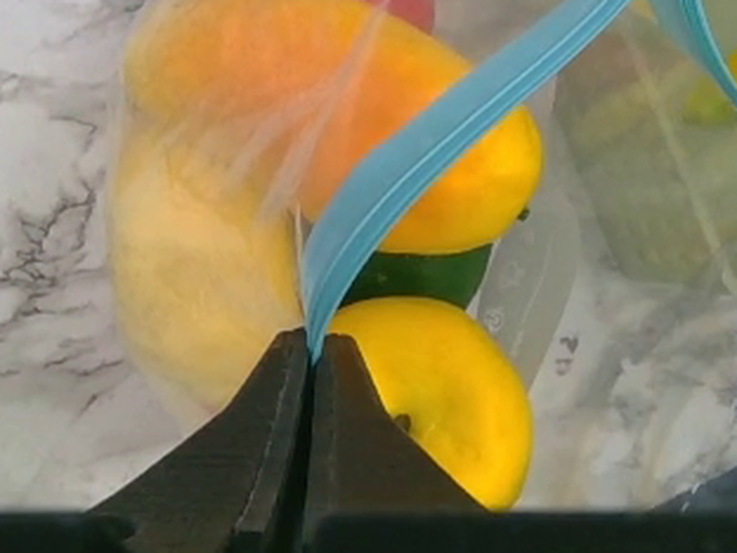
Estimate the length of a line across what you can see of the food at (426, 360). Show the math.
True size ≈ 6.2 cm
Endpoints: (372, 301), (525, 468)
Size in the image = sqrt((525 - 372)^2 + (468 - 301)^2) = 226 px
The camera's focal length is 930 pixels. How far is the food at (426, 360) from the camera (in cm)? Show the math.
Depth = focal length * true size / size in the image = 930 * 6.2 / 226 = 25.5 cm
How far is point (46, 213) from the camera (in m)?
0.370
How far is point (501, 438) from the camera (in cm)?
25.0
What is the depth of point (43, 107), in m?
0.372
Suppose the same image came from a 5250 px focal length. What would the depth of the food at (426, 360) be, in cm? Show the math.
Depth = focal length * true size / size in the image = 5250 * 6.2 / 226 = 144.0 cm
